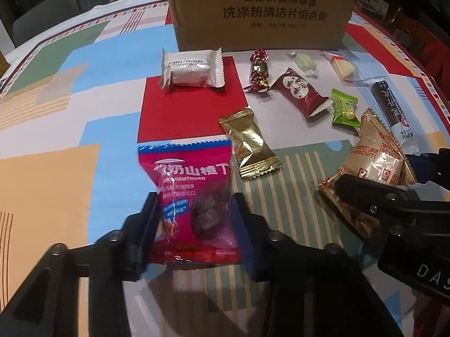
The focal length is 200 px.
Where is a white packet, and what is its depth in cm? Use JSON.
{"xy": [185, 68], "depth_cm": 17.2}
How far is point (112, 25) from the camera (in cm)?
33.8
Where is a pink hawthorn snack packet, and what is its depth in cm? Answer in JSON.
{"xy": [189, 175], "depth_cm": 10.7}
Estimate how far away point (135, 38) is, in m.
0.27
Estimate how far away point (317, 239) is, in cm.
10.3
